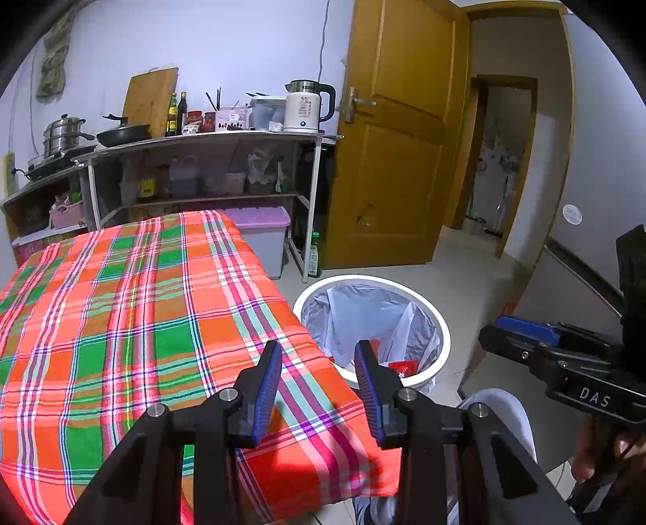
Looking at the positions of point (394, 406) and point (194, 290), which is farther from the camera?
point (194, 290)

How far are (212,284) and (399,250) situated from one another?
1349 millimetres

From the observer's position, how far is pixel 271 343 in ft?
0.379

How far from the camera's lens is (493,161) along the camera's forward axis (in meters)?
2.307

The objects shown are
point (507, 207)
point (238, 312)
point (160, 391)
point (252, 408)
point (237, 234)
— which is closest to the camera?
point (252, 408)

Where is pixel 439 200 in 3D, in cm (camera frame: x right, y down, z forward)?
(74.5, -51.6, 137.3)

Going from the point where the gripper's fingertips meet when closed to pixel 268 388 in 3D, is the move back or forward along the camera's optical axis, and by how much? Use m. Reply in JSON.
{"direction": "back", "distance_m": 0.043}

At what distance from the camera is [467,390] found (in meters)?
0.715

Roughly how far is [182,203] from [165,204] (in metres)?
0.101

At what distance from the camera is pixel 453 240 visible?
2.197 meters

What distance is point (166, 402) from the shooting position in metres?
0.160

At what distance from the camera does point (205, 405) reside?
70 millimetres

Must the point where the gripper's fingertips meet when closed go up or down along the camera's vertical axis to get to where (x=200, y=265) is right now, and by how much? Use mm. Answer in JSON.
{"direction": "up", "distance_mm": 61}

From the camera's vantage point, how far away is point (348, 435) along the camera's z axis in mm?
166

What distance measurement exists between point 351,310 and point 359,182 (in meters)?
0.897

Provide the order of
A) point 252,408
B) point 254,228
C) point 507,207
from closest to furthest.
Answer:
point 252,408 → point 254,228 → point 507,207

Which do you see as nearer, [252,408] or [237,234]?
[252,408]

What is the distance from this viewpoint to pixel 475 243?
2.279 m

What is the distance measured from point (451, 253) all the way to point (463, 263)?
0.163 meters

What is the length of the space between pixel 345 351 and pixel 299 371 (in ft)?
0.938

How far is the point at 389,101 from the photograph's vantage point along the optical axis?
0.947 meters

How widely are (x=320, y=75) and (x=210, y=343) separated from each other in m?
1.503

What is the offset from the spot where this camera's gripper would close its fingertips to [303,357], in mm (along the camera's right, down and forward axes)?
(-16, 37, 100)

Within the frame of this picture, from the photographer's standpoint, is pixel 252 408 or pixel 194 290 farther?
pixel 194 290

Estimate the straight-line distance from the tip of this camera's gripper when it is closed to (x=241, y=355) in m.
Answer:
0.122

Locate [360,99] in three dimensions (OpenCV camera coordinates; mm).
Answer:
(185, -848, 910)

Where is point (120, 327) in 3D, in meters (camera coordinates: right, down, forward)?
(-0.231, 0.052, 0.215)
